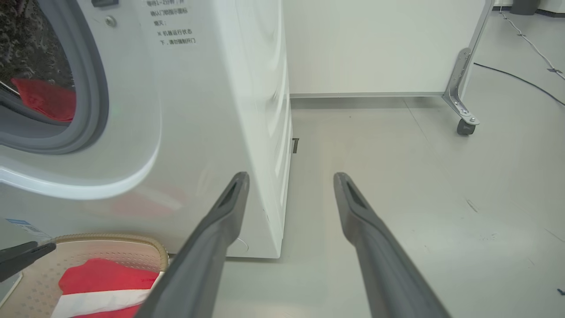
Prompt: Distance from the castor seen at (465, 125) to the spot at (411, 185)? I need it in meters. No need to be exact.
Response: 0.31 m

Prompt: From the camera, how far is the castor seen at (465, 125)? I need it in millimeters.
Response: 655 mm

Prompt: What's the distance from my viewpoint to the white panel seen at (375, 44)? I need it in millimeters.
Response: 667 mm

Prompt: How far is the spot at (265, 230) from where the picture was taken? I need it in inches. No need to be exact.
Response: 13 in

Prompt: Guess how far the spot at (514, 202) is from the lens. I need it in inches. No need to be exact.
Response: 19 in

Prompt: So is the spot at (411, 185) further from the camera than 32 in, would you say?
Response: Nope

